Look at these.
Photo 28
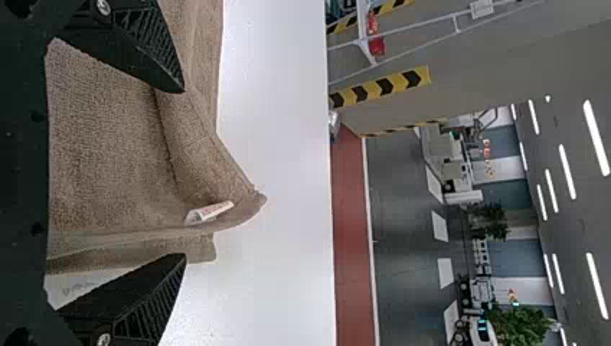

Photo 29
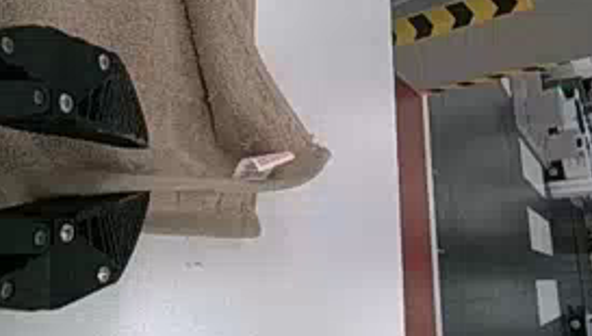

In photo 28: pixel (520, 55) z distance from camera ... 187 cm
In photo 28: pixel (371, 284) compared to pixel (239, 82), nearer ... Pixel (239, 82)
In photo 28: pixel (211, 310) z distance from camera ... 25 cm
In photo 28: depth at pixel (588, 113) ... 506 cm
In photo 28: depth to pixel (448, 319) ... 597 cm
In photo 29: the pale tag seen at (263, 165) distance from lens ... 24 cm
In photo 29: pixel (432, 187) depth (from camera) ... 314 cm
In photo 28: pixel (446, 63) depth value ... 200 cm
